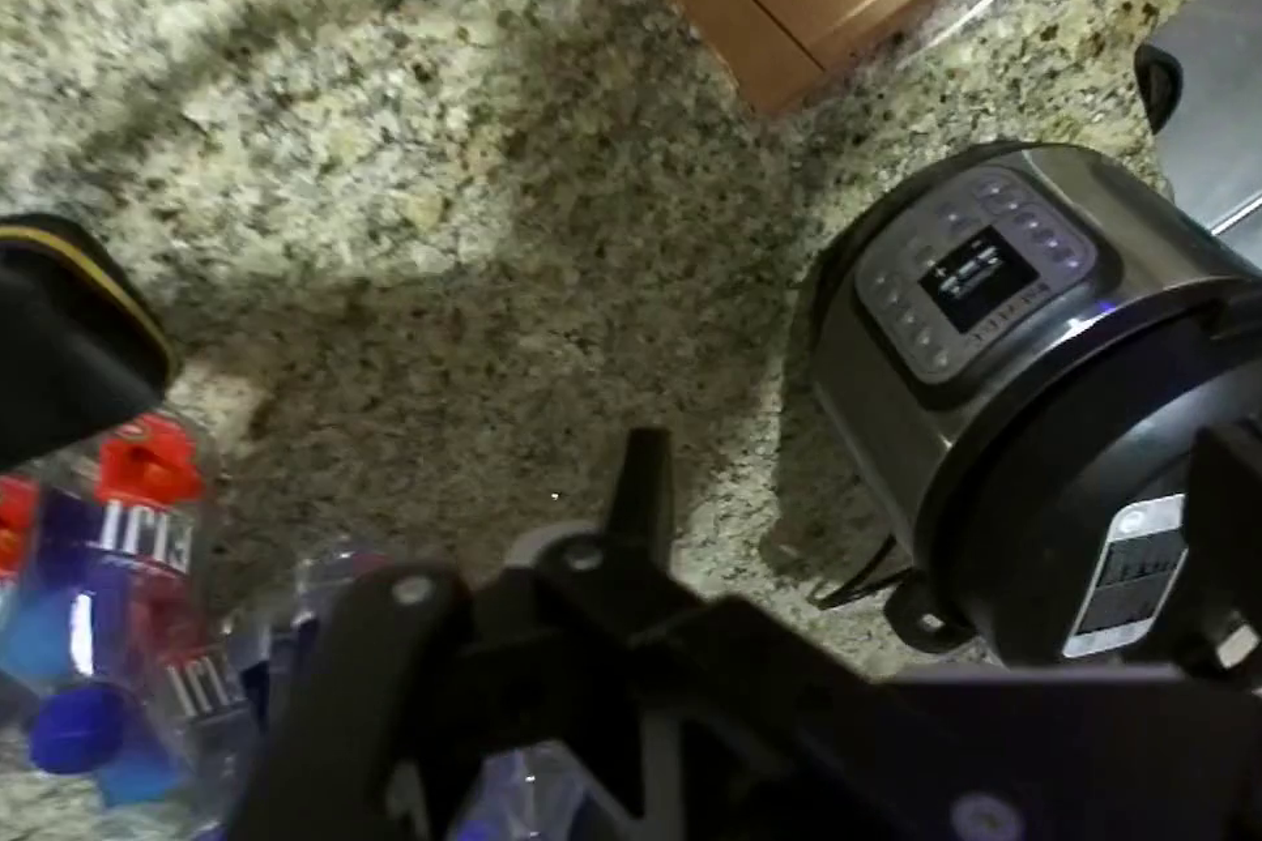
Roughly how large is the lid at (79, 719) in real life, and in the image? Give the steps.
True size ≈ 3.7 cm
Opposite edges: (79, 686), (79, 773)
Size in the image = 773 - 686 = 87 px
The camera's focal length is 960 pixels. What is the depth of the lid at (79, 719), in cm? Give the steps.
Distance from the camera = focal length × true size / size in the image = 960 × 3.7 / 87 = 40.8 cm
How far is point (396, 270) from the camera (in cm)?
48.3
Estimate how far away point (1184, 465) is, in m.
0.407
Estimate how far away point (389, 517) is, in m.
0.584
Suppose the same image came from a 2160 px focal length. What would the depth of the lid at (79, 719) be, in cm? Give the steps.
Distance from the camera = focal length × true size / size in the image = 2160 × 3.7 / 87 = 91.9 cm
